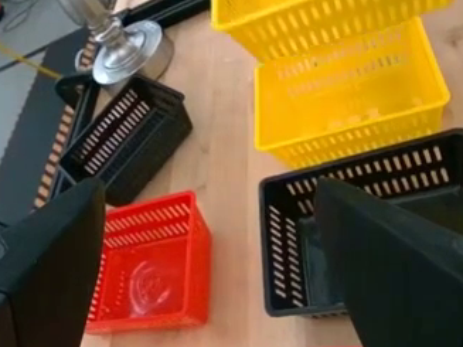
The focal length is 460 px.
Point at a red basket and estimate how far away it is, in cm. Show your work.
Pixel: (152, 293)
Edge pixels: (148, 201), (148, 327)
Span in the image = 327 - 201 = 126 px
Real span ≈ 11.1 cm
Depth = focal length × real span / span in the image = 460 × 11.1 / 126 = 40.5 cm
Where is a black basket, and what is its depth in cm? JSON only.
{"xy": [149, 112], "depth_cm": 59.9}
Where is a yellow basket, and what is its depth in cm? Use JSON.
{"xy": [350, 98], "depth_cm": 44.4}
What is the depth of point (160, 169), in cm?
53.7
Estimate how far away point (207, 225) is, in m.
0.432
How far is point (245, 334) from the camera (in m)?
0.364
